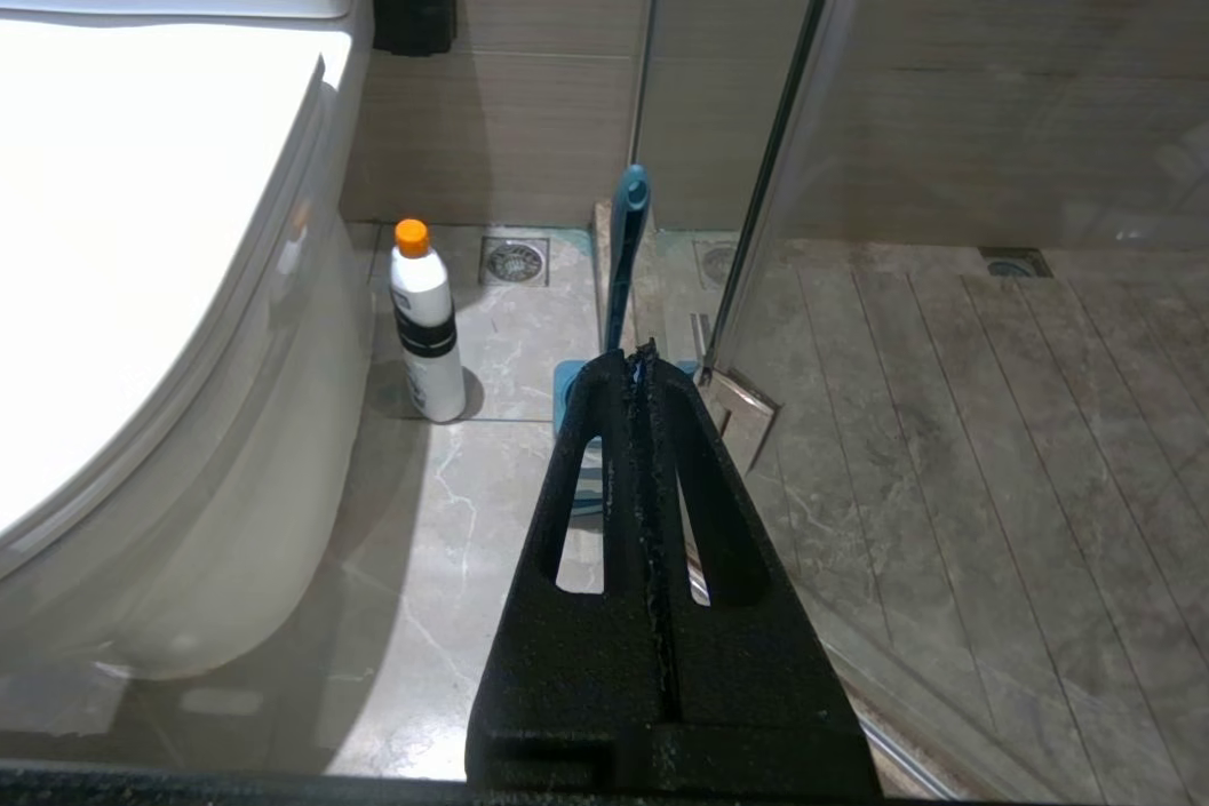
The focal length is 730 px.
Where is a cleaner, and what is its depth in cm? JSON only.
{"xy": [428, 319], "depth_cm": 76.2}
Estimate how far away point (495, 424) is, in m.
0.900
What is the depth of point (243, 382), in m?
0.465
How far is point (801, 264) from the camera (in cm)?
43.2
